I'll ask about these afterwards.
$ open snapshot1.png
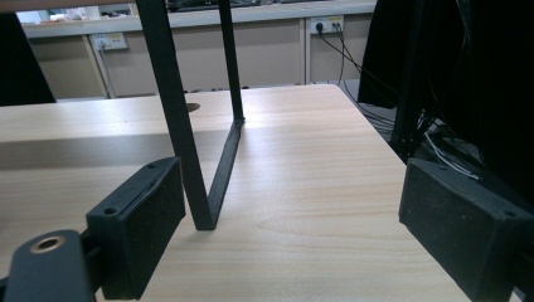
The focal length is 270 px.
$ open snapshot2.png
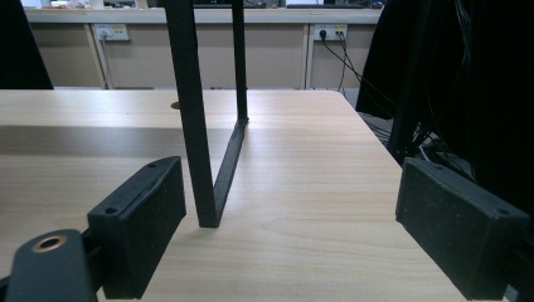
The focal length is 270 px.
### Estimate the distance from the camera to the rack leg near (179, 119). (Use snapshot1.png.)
around 0.112 m

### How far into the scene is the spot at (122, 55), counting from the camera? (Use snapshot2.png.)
around 1.061 m

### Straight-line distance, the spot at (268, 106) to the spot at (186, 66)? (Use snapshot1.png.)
around 0.899 m

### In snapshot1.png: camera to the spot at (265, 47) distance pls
around 1.087 m

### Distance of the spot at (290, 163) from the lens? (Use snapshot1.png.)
around 0.198 m

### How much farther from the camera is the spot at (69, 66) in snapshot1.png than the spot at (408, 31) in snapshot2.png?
0.171 m

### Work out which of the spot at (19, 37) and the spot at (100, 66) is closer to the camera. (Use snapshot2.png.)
the spot at (19, 37)

